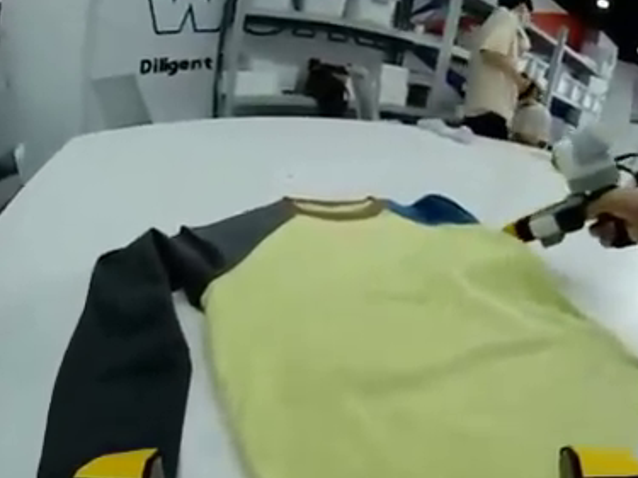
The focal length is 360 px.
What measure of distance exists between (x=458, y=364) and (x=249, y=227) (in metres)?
0.256

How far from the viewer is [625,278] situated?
40.8 cm

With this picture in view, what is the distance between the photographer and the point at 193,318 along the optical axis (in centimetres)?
25.8

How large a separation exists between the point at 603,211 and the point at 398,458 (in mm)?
336

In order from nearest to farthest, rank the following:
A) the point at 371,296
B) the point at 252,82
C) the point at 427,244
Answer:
the point at 371,296 < the point at 427,244 < the point at 252,82

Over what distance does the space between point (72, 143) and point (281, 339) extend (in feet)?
2.970

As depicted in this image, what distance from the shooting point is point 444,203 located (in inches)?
18.07

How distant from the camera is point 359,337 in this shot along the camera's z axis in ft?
0.817

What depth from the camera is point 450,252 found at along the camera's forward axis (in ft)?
1.169

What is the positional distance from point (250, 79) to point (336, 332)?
6.741 ft

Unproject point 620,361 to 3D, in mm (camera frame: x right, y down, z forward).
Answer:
(284, 106, 238)

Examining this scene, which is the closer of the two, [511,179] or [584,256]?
[584,256]

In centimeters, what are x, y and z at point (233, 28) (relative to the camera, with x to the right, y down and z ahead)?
(-50.7, -120.0, 175.0)

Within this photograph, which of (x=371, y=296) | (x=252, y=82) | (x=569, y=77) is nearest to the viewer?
(x=371, y=296)

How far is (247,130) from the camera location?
878 millimetres

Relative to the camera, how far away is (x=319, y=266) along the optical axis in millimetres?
328

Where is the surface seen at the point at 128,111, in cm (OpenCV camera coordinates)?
(-106.1, -73.3, 171.2)

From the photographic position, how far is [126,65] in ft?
6.683

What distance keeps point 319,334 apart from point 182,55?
2.602 meters

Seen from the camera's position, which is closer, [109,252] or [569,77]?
[109,252]

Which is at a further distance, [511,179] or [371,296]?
[511,179]

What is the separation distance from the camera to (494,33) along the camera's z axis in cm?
141.3

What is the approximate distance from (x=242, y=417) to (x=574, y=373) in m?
0.257
